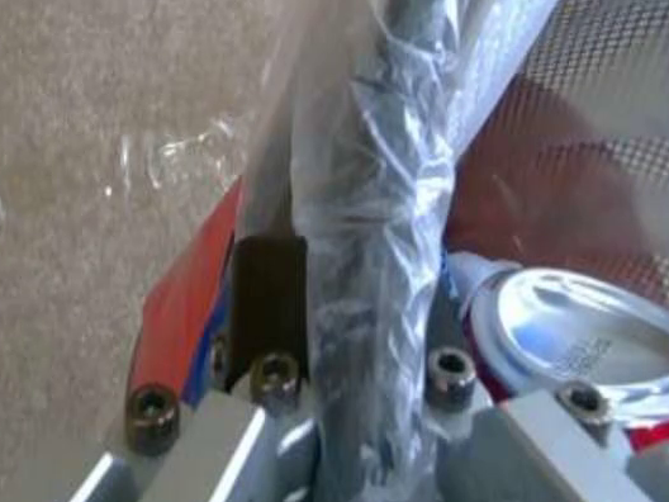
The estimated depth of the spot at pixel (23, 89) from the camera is 46.3 cm.
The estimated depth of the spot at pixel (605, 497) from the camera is 7.8 cm.
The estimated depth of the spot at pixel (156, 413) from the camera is 9.1 cm.
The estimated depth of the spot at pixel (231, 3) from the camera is 61.8 cm.
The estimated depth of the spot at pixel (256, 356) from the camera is 10.7 cm.
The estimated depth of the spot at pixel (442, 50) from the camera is 12.4 cm.
